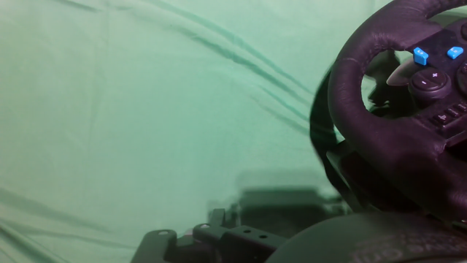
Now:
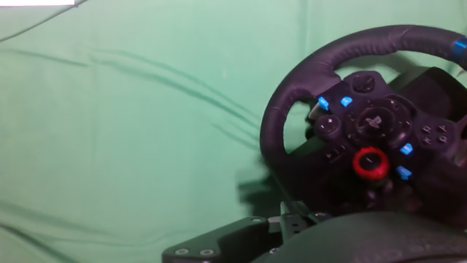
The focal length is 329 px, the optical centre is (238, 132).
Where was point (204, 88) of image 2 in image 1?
[243, 48]
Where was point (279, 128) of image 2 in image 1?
[357, 86]
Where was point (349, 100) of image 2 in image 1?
[460, 50]
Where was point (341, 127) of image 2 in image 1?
[452, 83]
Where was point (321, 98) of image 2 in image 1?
[417, 49]
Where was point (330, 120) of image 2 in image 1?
[434, 75]
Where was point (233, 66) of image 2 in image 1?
[282, 24]
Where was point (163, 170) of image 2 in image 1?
[182, 150]
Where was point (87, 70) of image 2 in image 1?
[97, 16]
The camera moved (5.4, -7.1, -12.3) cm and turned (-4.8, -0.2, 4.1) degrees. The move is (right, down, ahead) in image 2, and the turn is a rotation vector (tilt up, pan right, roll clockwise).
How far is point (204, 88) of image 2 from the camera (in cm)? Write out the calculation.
Match in image 1: (243, 48)
Lens distortion: small
With the camera's turn undone = (243, 48) rotated by (4.8, 0.2, -4.1) degrees = (237, 18)
Shift in y = 18 - 88 = -70 px
Pixels from centre = 18 - 132 = -114 px
Depth = (focal length * move down - pixels from centre * move ahead) / shift = (329 * (-7.1) - (-114) * (-12.3)) / (-70) = (-2335.9 - 1402.2) / (-70) = -3738.1 / (-70) = 53.4 cm
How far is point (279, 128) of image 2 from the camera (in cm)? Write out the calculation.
Match in image 1: (357, 86)
Lens distortion: small
With the camera's turn undone = (357, 86) rotated by (4.8, 0.2, -4.1) degrees = (356, 49)
Shift in y = 49 - 128 = -79 px
Pixels from centre = 49 - 132 = -83 px
Depth = (focal length * move down - pixels from centre * move ahead) / shift = (329 * (-7.1) - (-83) * (-12.3)) / (-79) = (-2335.9 - 1020.9) / (-79) = -3356.8 / (-79) = 42.5 cm
